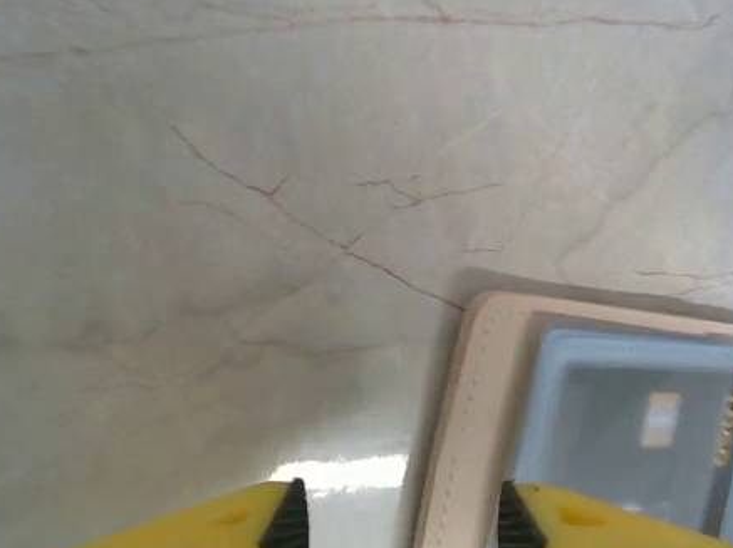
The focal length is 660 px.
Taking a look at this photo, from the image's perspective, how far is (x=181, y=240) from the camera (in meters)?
0.094

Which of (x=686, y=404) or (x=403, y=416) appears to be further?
(x=686, y=404)

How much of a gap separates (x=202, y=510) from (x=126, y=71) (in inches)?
2.23

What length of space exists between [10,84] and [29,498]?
55 millimetres

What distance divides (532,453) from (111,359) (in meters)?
0.079

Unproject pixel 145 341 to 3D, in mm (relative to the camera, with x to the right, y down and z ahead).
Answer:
(-31, 9, 94)

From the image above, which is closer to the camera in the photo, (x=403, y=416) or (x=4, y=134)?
(x=4, y=134)

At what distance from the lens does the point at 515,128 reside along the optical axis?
0.368 ft

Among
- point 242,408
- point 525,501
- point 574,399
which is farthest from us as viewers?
point 574,399

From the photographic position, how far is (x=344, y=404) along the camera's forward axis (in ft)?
0.356

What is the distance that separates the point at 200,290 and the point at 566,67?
0.239 feet

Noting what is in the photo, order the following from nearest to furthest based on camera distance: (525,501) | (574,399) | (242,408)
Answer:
(525,501)
(242,408)
(574,399)

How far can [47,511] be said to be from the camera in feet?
0.305

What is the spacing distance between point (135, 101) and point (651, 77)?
0.304ft

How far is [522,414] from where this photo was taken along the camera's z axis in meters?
0.124

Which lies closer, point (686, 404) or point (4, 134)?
point (4, 134)

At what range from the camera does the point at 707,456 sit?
0.464 feet

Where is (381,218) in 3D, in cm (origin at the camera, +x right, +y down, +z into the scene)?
(0.3, -0.9, 10.5)

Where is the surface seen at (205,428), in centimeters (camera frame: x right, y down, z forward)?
(-2.4, 2.3, 10.0)

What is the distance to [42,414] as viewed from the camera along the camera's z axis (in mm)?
90

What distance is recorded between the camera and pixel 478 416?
0.120 metres

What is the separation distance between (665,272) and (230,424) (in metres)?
0.091

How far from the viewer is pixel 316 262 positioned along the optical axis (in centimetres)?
10.2
